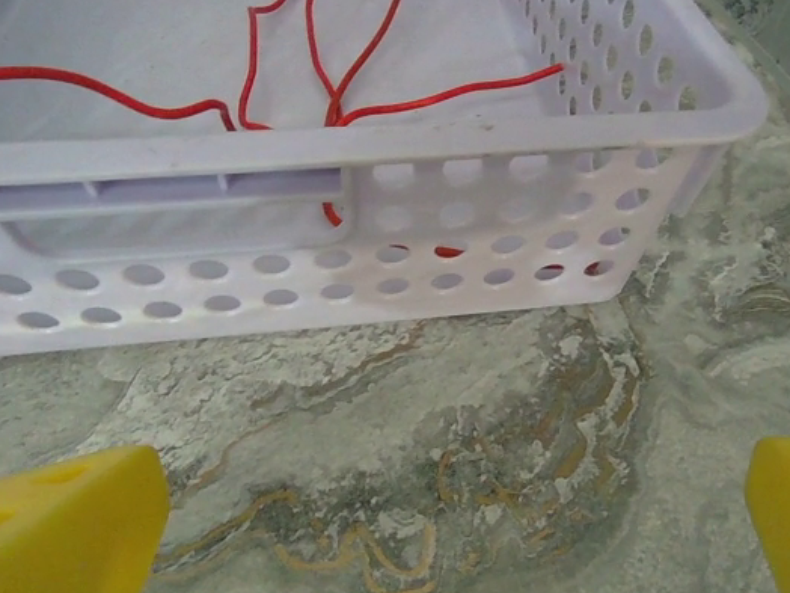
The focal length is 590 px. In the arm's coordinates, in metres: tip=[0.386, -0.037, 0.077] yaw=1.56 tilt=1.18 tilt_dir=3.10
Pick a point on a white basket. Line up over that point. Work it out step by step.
White basket: pixel (122, 228)
Spot straight below the gripper: (440, 571)
Error right in the image ≈ -0.069 m
Error up in the image ≈ 0.048 m
Image right, in the arm's axes = (cos(yaw), sin(yaw)) = (cos(1.56), sin(1.56)) = (0.011, 1.000)
Image up, in the arm's axes = (-sin(yaw), cos(yaw)) = (-1.000, 0.011)
Move = error right × image right + error up × image up = -0.069 × (0.011, 1.000) + 0.048 × (-1.000, 0.011) = (-0.049, -0.068) m
New position = tip + move = (0.386, -0.037) + (-0.049, -0.068) = (0.337, -0.105) m
Distance to move = √((-0.049)² + (-0.068)²) = 0.084 m
Already lined up (within 0.02 m)? 0.084 ≥ 0.02, so no
